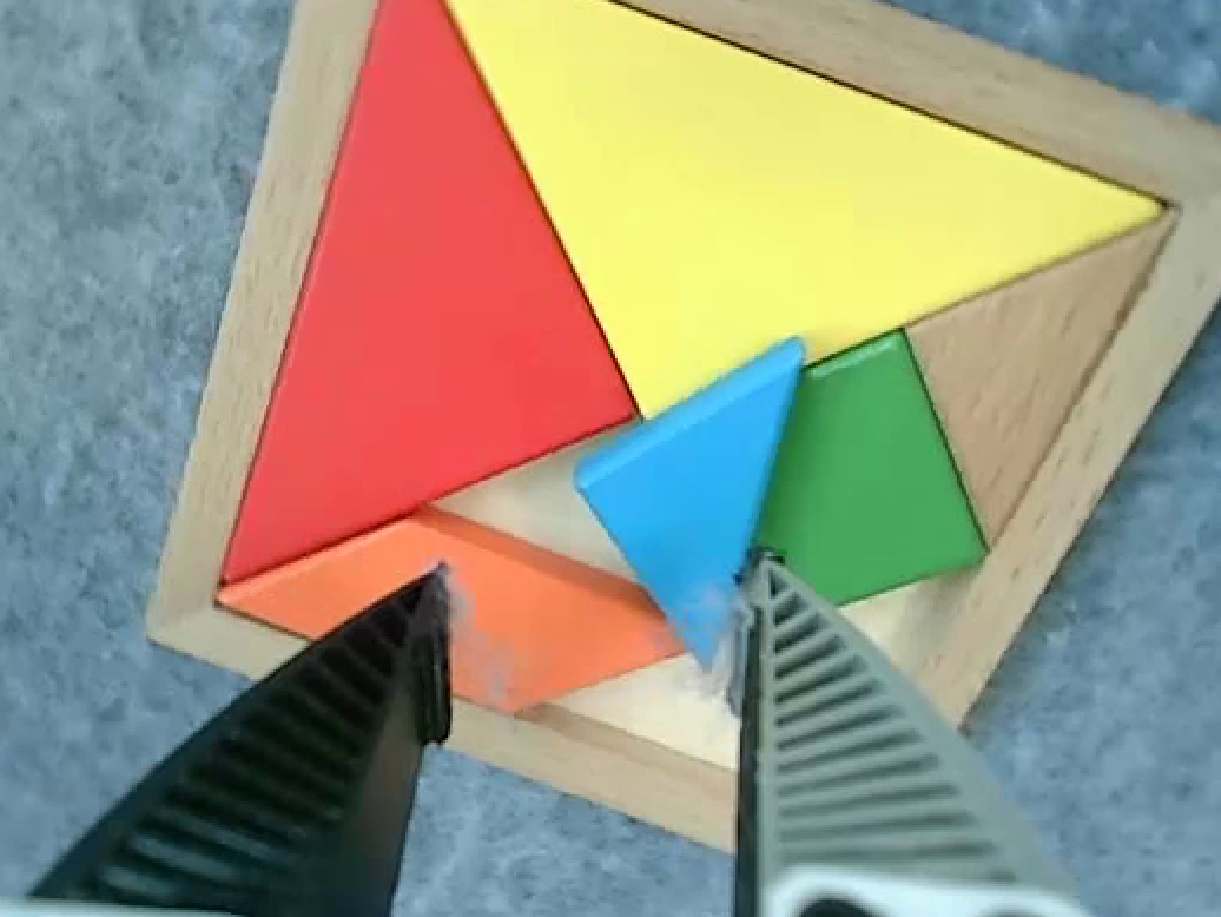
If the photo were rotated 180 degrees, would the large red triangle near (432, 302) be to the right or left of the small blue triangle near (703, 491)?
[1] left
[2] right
2
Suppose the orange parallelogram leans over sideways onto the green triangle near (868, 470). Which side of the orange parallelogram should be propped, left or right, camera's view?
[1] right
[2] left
1
